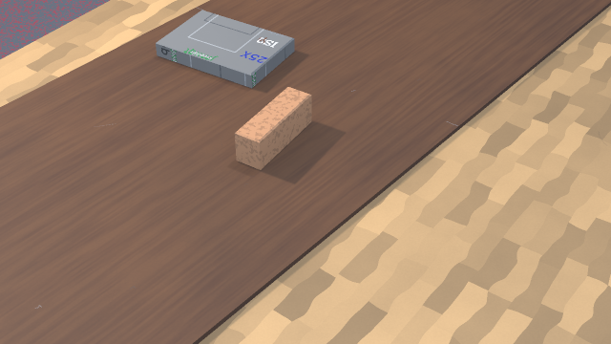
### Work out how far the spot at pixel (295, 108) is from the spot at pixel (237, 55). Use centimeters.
8

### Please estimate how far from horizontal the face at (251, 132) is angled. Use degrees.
2

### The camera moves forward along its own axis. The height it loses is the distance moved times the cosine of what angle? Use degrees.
51

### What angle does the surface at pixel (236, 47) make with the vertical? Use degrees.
90

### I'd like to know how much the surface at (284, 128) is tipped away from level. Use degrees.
89

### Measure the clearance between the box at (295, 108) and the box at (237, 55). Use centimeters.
3

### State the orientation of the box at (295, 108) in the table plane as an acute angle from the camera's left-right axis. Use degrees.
58

